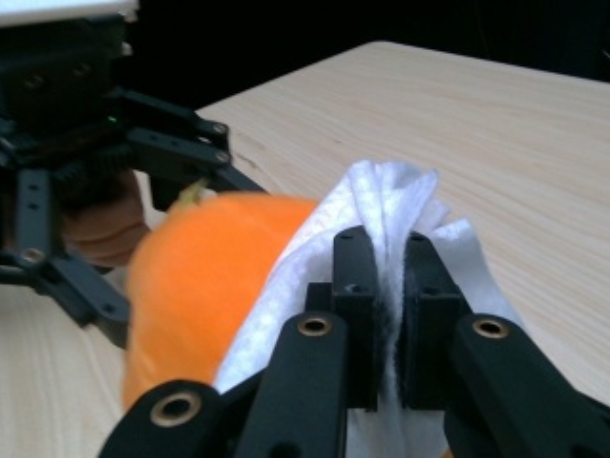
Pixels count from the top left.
Not the pixel distance, the real one: how far is pixel (4, 144) from pixel (412, 113)? A rough figure will do. approximately 36 cm
What is the range offset of pixel (4, 144) behind pixel (410, 317)? A rough figure will do. approximately 10 cm
Pixel (412, 113) nearer to the lens than pixel (513, 186)? no
what is distance of pixel (483, 172) to the camera
A rough figure will do. approximately 33 cm
Which lies at the greater depth: pixel (525, 109) or pixel (349, 268)? pixel (525, 109)
